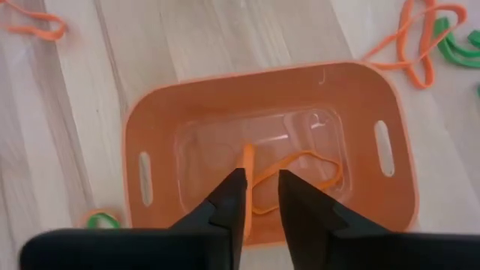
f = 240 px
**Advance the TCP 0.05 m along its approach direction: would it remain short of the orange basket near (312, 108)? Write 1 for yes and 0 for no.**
1

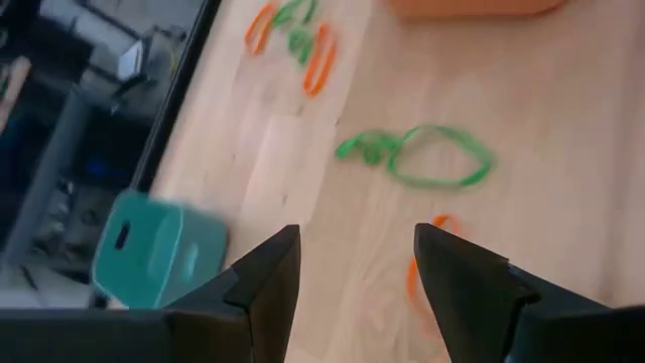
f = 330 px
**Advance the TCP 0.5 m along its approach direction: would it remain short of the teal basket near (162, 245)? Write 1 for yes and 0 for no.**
0

